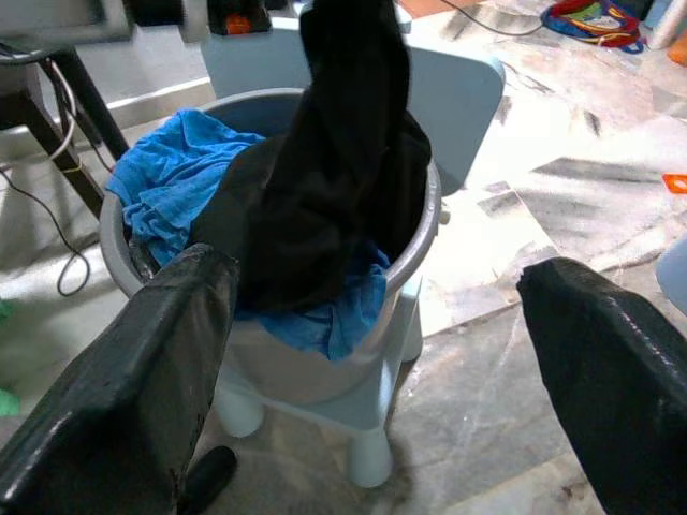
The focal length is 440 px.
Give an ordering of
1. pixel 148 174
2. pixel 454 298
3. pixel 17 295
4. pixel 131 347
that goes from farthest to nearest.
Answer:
pixel 17 295 > pixel 454 298 > pixel 148 174 > pixel 131 347

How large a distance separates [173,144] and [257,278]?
26.6 cm

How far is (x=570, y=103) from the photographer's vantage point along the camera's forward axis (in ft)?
4.287

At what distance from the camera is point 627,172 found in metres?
1.139

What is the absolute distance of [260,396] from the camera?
62.7 centimetres

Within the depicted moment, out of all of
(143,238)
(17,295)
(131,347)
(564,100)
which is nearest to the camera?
(131,347)

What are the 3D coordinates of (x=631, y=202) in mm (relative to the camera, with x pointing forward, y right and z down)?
(1084, 730, -134)

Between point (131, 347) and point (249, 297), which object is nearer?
point (131, 347)

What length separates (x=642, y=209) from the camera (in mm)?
1070

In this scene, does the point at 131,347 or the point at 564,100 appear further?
the point at 564,100

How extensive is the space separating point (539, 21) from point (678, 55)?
45.8 cm

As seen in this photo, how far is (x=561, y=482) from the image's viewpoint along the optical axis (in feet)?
2.489

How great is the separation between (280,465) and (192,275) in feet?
2.731

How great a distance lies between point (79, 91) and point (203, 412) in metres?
0.839

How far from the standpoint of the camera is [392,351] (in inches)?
25.74

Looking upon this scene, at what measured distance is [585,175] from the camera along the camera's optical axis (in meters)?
1.142

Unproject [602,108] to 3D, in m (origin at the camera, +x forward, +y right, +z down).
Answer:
(1.281, 0.777, -0.438)

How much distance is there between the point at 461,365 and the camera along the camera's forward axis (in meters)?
0.886

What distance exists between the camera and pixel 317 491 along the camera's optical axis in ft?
2.565

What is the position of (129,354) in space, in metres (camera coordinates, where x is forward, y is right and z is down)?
(0.061, -0.030, 0.014)

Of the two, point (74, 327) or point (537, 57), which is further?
point (537, 57)

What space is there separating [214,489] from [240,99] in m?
0.677

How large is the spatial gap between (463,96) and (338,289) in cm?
28.4
